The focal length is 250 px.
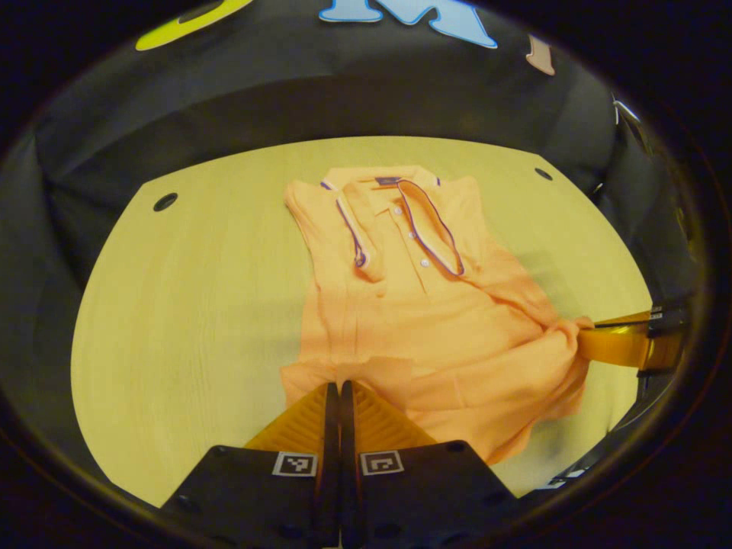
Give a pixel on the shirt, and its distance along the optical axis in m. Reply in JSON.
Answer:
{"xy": [414, 306], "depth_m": 0.238}

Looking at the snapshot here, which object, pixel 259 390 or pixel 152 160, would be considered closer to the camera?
pixel 259 390

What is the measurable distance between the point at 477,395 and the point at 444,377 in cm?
3.9

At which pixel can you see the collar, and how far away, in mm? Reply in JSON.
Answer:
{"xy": [418, 175], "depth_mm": 379}

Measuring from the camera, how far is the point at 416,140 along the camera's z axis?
20.02 inches

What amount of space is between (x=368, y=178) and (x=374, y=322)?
0.885ft

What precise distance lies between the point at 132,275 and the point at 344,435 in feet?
1.28

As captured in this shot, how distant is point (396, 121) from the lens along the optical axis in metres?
0.47

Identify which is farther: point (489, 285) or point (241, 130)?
point (241, 130)

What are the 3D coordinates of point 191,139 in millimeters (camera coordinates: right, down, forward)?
(-387, -362, 369)

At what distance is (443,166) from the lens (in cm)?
43.7

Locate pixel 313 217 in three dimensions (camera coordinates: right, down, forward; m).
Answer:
(-0.064, -0.082, 0.295)

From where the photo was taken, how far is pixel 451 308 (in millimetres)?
238

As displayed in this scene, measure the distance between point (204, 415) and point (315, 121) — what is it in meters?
0.61

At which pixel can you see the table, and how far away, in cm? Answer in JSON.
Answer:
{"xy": [194, 306], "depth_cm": 22.7}

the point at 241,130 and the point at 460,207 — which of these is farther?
the point at 241,130

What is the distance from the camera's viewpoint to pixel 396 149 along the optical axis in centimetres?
46.8

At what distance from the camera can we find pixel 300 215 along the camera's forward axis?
0.987ft

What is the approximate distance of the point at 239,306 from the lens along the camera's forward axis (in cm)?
23.2

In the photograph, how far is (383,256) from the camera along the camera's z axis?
27.9 cm
